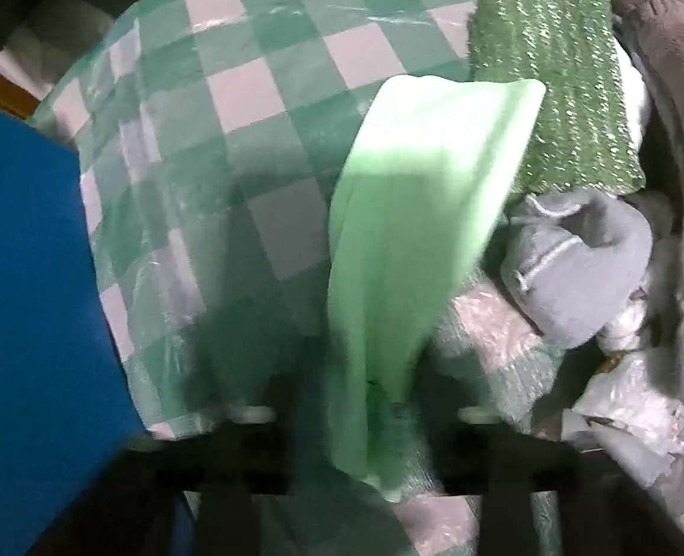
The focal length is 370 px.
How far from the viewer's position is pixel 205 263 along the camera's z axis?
13.6 cm

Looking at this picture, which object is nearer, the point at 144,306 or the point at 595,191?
the point at 595,191

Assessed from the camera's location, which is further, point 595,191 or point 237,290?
point 237,290

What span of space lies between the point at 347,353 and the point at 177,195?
9.4cm

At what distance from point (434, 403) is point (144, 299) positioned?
0.125m

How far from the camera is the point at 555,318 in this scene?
0.110m

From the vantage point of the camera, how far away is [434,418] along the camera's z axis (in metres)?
0.086

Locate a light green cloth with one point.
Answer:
(413, 219)

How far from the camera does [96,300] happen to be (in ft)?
0.496

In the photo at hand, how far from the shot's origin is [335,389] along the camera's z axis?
129 millimetres

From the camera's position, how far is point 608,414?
10.3cm

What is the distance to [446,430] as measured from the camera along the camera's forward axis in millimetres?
81

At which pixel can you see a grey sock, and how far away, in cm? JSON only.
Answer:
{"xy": [579, 266], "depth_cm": 9.9}

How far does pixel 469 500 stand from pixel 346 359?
86mm

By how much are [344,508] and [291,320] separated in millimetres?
81

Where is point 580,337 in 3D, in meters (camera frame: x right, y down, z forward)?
(0.086, 0.023, 0.111)

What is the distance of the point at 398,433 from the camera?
0.422 feet

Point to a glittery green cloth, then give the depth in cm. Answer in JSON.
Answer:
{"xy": [555, 87], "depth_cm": 11.2}

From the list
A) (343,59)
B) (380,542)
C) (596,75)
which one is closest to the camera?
(596,75)

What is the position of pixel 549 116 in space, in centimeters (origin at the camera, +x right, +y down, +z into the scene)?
(8.0, -6.2, 11.5)
